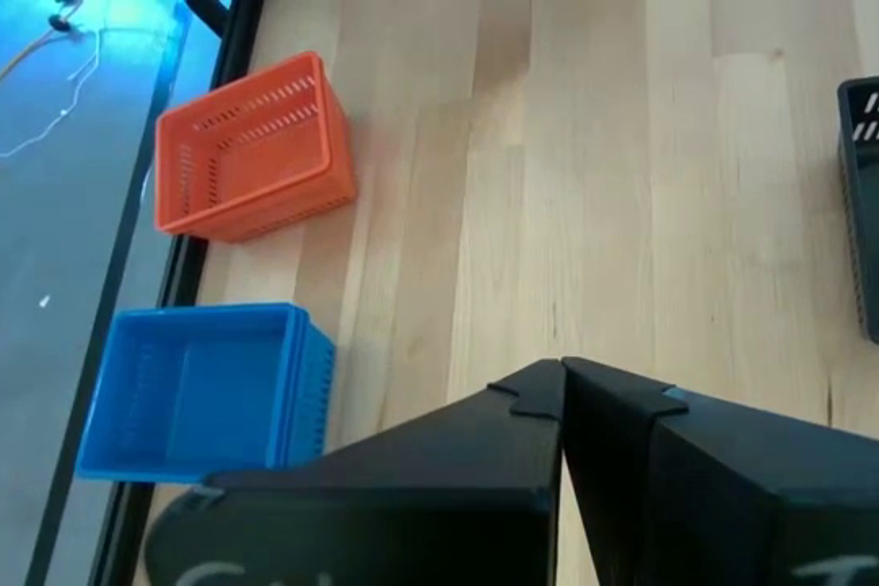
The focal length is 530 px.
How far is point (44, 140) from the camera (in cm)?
200.1
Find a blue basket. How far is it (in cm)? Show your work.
Pixel: (212, 391)
Edges: (95, 393), (327, 393)
Apparent size = 327 - 95 = 232 px
Physical size: about 15.9 cm
Depth = focal length * physical size / apparent size = 530 * 15.9 / 232 = 36.3 cm
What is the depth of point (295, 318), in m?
0.337
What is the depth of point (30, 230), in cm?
183.8
